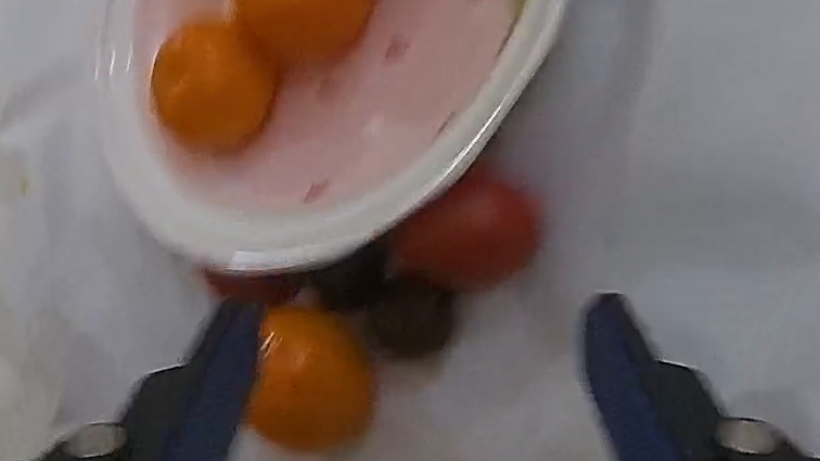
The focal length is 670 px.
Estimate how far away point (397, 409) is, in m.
0.176
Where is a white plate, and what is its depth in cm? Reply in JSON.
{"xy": [228, 238], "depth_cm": 19.4}
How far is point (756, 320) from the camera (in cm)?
12.6
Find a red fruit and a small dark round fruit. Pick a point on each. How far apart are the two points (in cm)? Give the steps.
Red fruit: at (475, 238), depth ≈ 15.9 cm
Small dark round fruit: at (408, 320), depth ≈ 17.1 cm
Difference across the image ≈ 2.9 cm
Depth difference = 17.1 - 15.9 = 1.2 cm
Distance = √(difference across the image² + depth difference²) = √(2.9² + 1.2²) = 3.1 cm
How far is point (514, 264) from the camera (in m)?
0.160
